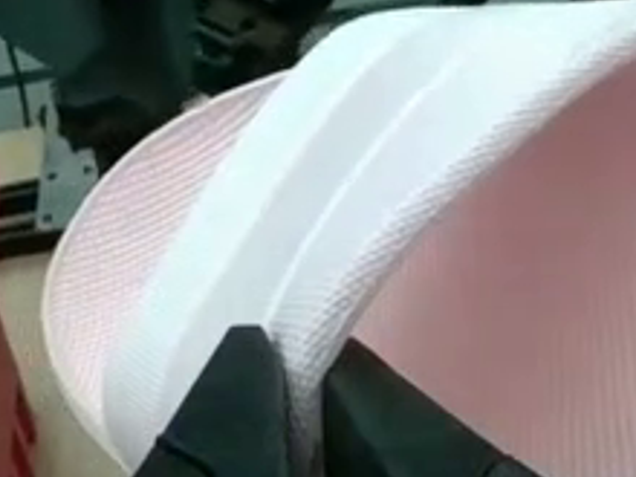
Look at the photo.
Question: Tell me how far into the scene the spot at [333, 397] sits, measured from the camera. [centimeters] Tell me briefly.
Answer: Seen from the camera, the spot at [333, 397] lies at a depth of 9.0 centimeters.

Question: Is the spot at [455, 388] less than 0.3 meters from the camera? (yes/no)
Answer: yes

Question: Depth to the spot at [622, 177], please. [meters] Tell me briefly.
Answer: Relative to the camera, the spot at [622, 177] sits at a depth of 0.160 meters.

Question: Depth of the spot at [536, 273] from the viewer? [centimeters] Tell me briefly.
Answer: The spot at [536, 273] sits 16.2 centimeters from the camera.

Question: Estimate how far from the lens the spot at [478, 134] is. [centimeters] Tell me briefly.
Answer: Along the camera's viewing axis, the spot at [478, 134] is 10.5 centimeters out.

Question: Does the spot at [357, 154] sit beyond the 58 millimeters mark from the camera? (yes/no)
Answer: yes

